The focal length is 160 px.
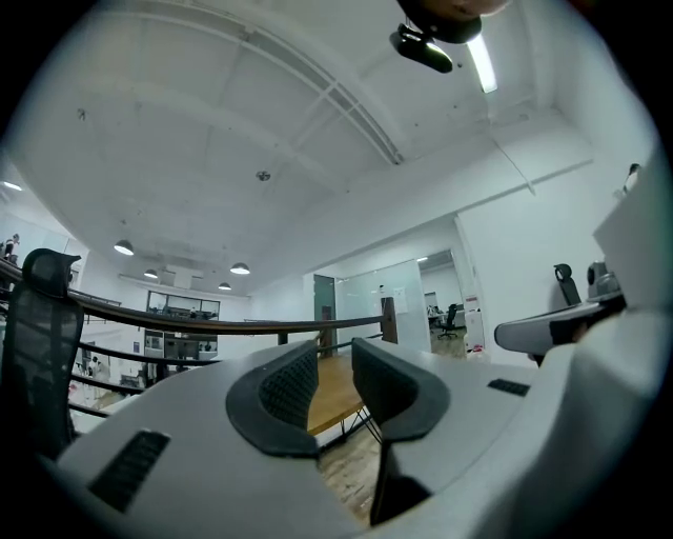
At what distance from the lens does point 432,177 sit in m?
1.751

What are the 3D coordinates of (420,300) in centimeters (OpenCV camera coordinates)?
(190.5, 79.1, 326.3)

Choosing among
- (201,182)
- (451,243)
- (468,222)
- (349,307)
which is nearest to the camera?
(468,222)

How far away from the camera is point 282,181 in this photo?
8.159ft

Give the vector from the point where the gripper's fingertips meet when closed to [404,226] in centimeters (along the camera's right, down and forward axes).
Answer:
(89.7, -55.8, 183.7)

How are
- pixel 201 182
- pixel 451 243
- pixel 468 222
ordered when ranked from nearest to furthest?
pixel 468 222
pixel 201 182
pixel 451 243

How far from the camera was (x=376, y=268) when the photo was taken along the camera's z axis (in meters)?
4.166

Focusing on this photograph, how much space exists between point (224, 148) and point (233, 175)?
50.6 cm

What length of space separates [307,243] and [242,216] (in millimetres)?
1598

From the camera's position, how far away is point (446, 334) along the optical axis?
4073mm

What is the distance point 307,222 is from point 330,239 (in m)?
0.941

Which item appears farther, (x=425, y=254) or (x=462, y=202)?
(x=425, y=254)

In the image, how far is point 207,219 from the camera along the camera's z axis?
295.2 cm

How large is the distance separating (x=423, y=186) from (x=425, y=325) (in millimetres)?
2776

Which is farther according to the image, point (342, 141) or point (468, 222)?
point (342, 141)

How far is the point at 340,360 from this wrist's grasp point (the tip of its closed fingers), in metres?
1.016

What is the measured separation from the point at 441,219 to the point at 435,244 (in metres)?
1.805

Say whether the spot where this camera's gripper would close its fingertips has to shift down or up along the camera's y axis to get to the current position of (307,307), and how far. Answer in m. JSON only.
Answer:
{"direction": "down", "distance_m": 0.990}

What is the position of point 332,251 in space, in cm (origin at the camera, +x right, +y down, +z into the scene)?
(-4.1, -25.3, 277.0)

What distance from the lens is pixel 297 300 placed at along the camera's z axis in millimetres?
3925

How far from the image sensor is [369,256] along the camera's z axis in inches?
171.21

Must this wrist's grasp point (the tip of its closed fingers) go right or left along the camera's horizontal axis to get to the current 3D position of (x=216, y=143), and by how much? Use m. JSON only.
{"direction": "left", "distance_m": 1.691}

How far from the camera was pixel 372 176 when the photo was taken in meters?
2.439

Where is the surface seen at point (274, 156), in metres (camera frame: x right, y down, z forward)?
(-0.899, -1.633, 2.013)

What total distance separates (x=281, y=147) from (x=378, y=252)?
3.267 m

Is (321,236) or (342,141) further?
(321,236)

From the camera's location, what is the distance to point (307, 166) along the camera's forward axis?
2192 mm
